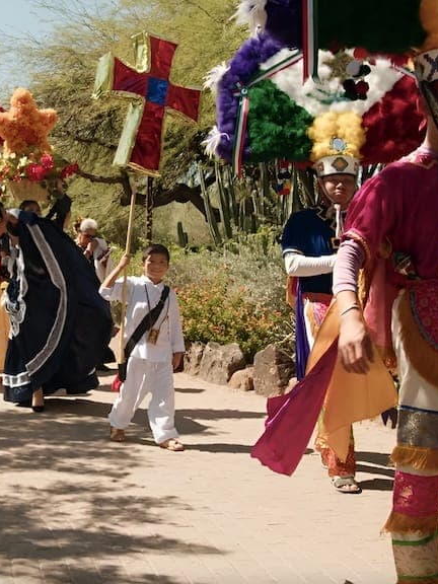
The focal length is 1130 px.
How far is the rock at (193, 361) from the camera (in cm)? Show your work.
Endpoints: (197, 342), (189, 375)
Physical span ≈ 38.2 cm
Span in the image = √((197 − 189)² + (375 − 342)²) = 34 px
Distance from the camera = focal length × physical span ÷ span in the image = 1130 × 38.2 ÷ 34 = 1269.6 cm
